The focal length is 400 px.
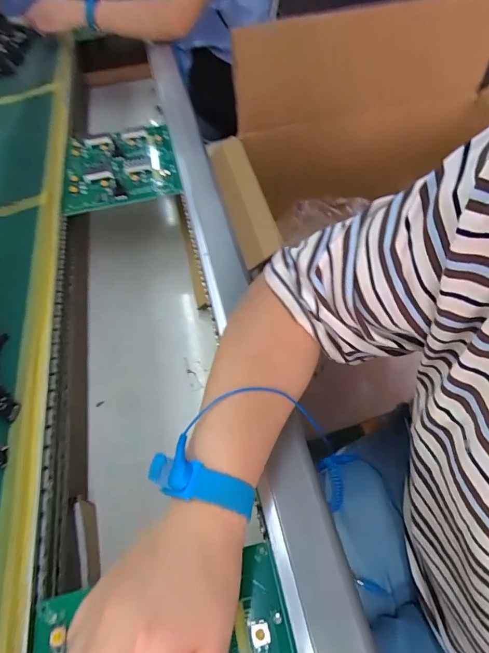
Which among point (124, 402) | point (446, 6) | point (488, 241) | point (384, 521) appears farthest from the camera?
point (446, 6)

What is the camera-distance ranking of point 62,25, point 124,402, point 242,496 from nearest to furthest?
point 242,496
point 124,402
point 62,25

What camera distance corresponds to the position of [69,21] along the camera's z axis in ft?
2.839

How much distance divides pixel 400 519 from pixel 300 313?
0.250m

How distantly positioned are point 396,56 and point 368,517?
2.098 feet

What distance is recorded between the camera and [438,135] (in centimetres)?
74.4

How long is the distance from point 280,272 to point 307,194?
530mm

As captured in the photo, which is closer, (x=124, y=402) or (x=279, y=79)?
(x=124, y=402)

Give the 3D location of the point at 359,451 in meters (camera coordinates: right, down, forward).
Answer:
(0.134, 0.146, 0.471)

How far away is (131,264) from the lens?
612 mm

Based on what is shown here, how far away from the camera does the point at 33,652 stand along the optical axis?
0.271 meters

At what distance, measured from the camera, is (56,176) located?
21.58 inches

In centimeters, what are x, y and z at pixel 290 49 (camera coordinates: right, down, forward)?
(6.6, -39.4, 57.4)

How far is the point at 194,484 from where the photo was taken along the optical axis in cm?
24.7

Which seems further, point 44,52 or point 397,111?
point 44,52

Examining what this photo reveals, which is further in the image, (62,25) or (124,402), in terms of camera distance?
(62,25)

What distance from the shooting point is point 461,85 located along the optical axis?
2.228ft

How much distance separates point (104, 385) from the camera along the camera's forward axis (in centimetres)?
49.6

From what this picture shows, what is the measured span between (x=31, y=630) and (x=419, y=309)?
1.123 feet

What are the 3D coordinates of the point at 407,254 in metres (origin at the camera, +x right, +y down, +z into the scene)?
(0.103, -0.045, 0.254)

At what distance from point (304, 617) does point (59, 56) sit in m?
1.115

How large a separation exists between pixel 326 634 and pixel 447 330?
0.208 m

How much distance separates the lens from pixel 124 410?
1.602 ft
